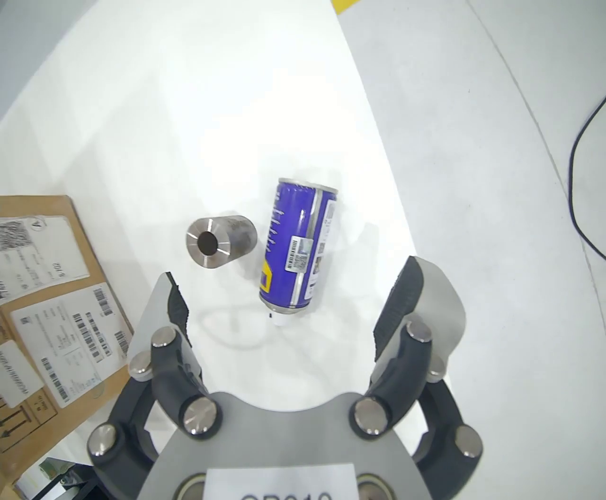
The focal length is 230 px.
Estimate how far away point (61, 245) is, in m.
0.241
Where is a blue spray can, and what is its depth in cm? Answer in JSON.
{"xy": [296, 246], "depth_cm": 15.9}
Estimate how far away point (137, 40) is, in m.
0.200
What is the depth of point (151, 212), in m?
0.238
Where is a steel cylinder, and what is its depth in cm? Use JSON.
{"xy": [221, 236], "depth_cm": 16.4}
